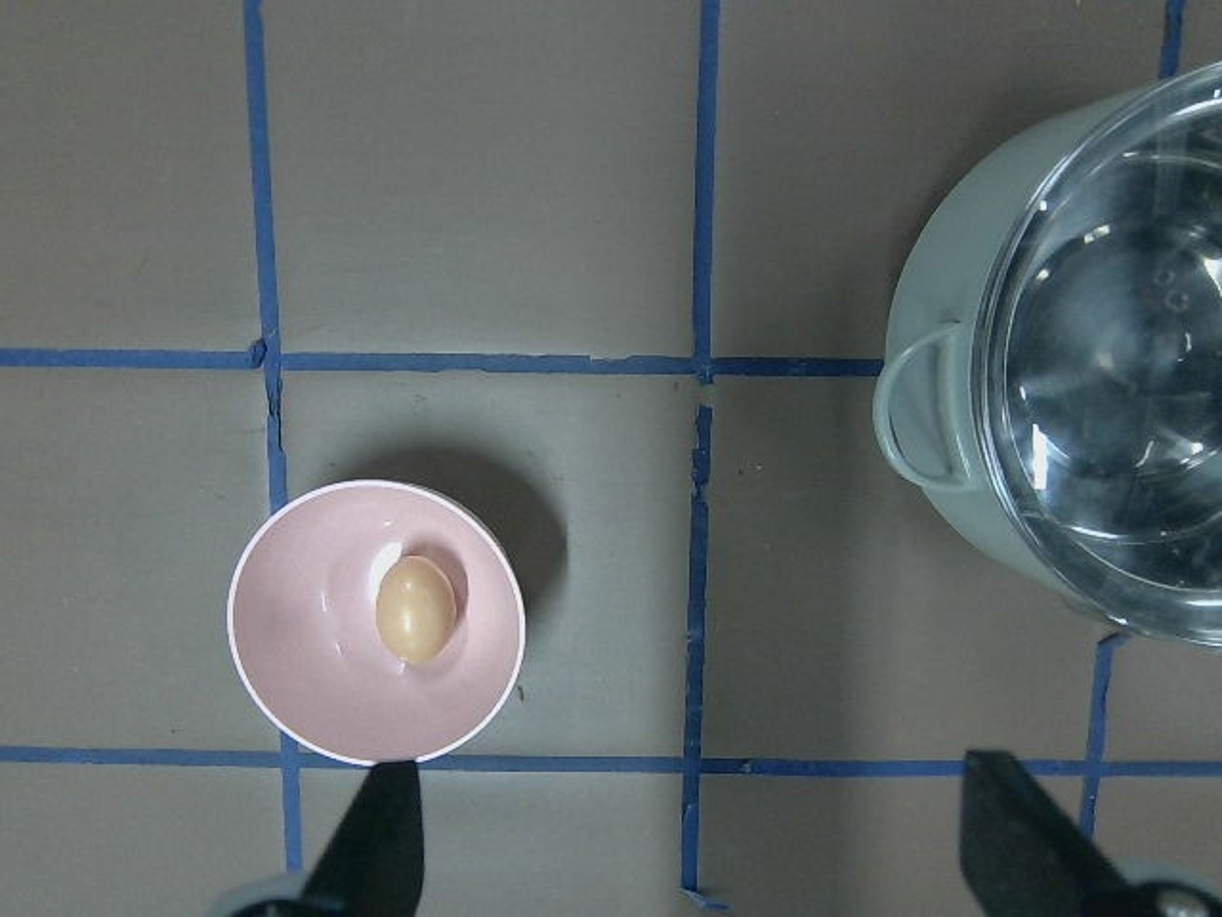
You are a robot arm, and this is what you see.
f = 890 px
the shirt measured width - not visible
